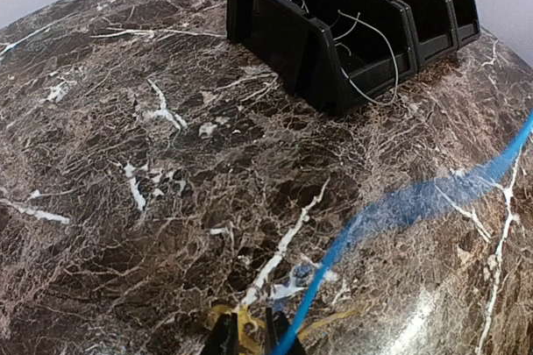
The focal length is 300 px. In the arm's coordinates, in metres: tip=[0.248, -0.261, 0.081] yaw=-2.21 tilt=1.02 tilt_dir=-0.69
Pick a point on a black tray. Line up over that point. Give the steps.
Black tray: at (292, 39)
Where the gripper would land: (241, 333)
Offset right in the image ≈ 0.036 m
Offset up in the image ≈ 0.193 m
Image right, in the arm's axes = (cos(yaw), sin(yaw)) = (cos(-2.21), sin(-2.21)) = (-0.597, -0.803)
Image up, in the arm's axes = (-sin(yaw), cos(yaw)) = (0.803, -0.597)
Move = offset right · image right + offset up · image up = 0.036 · (-0.597, -0.803) + 0.193 · (0.803, -0.597) = (0.133, -0.144) m
New position = tip + move = (0.248, -0.261) + (0.133, -0.144) = (0.381, -0.405) m
Distance to move = √(0.133² + (-0.144)²) = 0.196 m
Lined up to begin with (within 0.02 m)? 0.196 ≥ 0.02, so no
